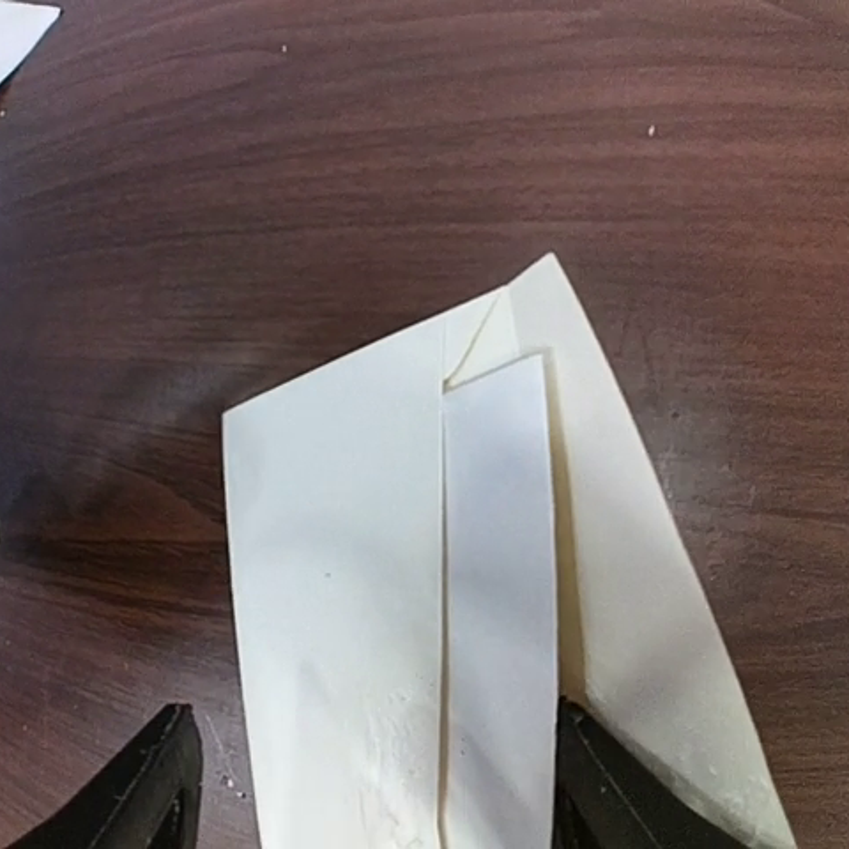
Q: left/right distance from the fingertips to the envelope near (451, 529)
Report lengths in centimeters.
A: right 1.7 cm
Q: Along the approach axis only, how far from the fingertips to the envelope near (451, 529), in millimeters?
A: approx. 39 mm
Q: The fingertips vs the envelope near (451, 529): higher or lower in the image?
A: lower
